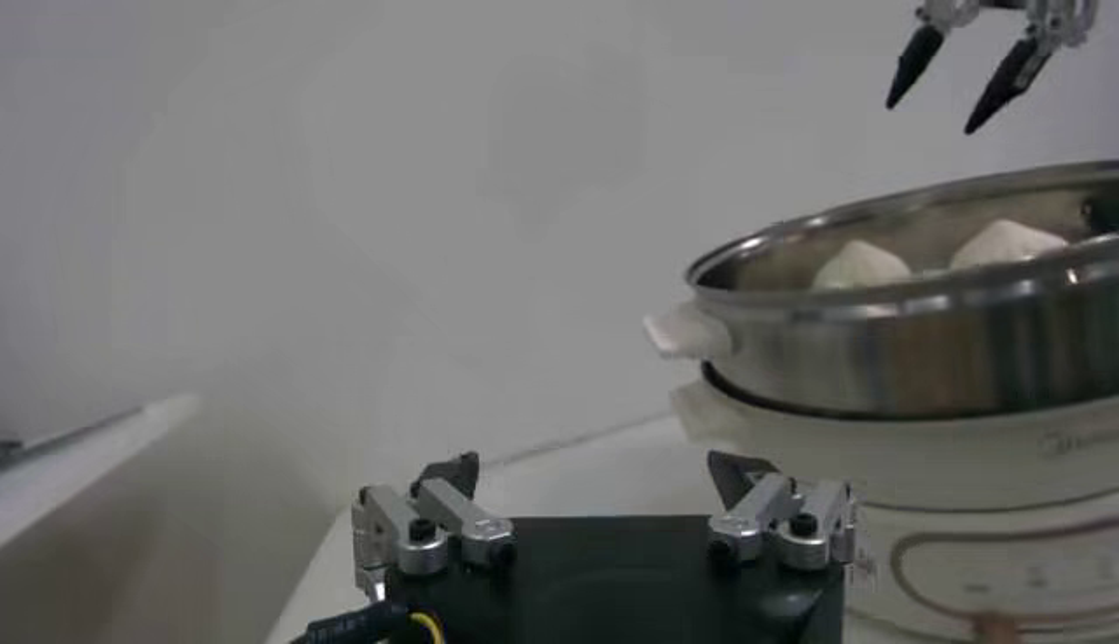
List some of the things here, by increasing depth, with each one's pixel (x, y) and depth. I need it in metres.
- stainless steel steamer pot: [1044, 331]; 0.257 m
- white electric cooker: [1016, 517]; 0.281 m

